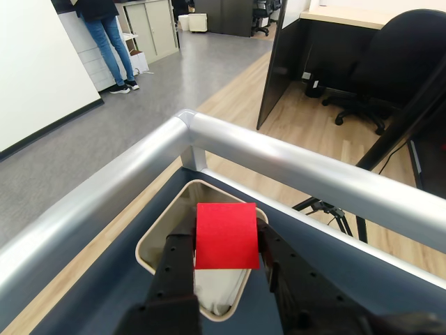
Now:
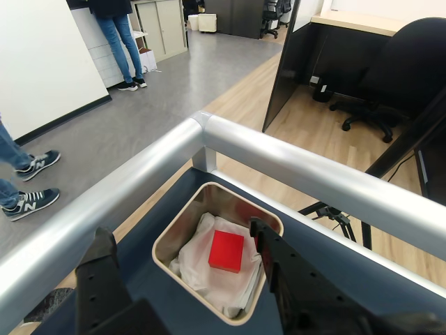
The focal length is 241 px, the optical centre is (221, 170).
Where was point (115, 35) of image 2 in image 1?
[104, 38]
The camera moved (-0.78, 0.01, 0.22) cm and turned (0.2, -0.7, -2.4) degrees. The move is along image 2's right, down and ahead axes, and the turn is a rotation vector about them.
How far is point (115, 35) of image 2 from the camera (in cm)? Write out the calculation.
Match in image 1: (104, 38)
Lens distortion: small
Without the rotation = (104, 38) rotated by (-0.2, 0.7, 2.4) degrees = (113, 35)
Parallax in x = 113 − 115 = -2 px, too small to triangulate
Depth by eye ≈ 165.8 cm
